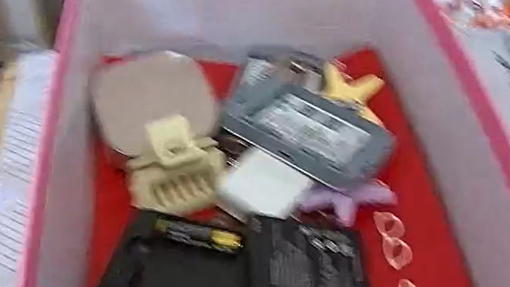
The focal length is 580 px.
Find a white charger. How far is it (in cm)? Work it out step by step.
Position in the image: (266, 188)
Edge pixels: (228, 170), (295, 209)
Apparent size = sqrt((295 - 228)^2 + (209 - 170)^2) = 78 px
True size: about 4.3 cm
Depth = focal length * true size / apparent size = 580 * 4.3 / 78 = 32.0 cm
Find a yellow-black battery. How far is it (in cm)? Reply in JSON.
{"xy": [200, 232], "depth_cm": 30.2}
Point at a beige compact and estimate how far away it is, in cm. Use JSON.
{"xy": [149, 99], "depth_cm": 35.0}
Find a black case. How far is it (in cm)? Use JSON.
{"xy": [180, 285], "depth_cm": 28.8}
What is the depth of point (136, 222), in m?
0.31
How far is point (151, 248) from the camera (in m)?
0.30
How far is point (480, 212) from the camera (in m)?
0.27
